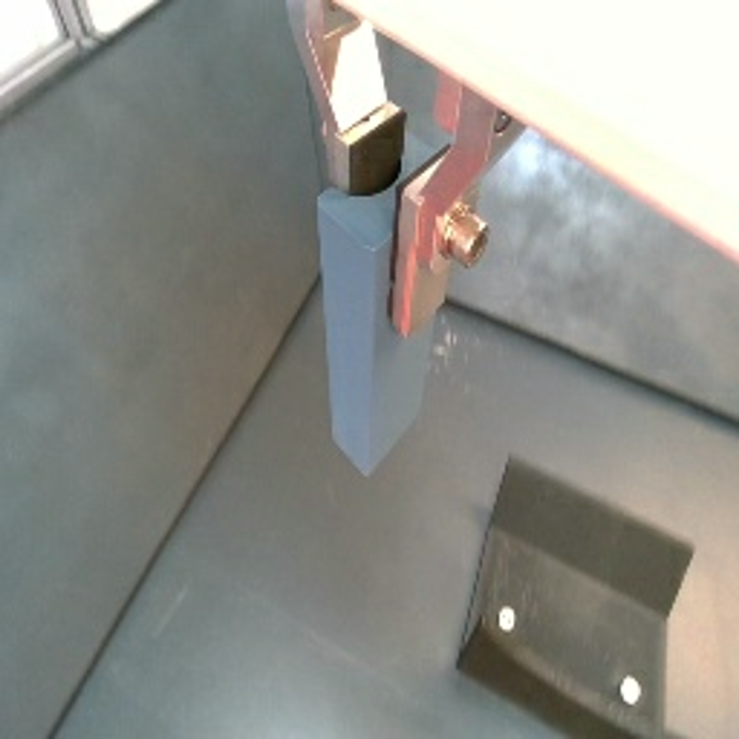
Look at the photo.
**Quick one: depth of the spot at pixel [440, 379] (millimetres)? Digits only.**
391

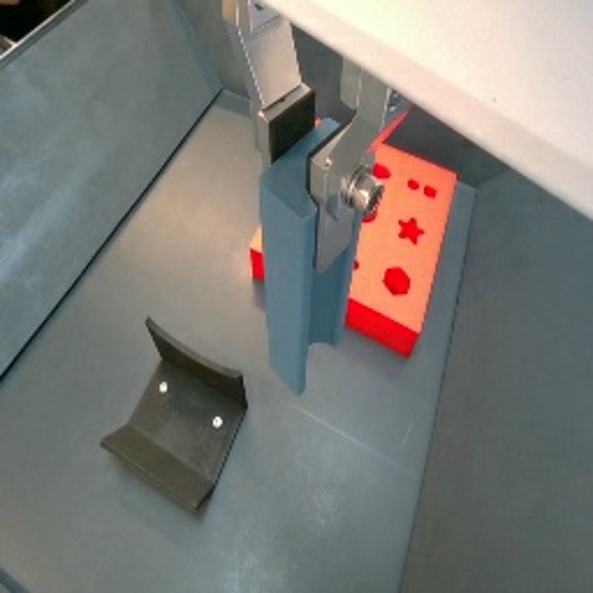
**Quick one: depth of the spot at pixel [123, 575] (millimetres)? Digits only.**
360

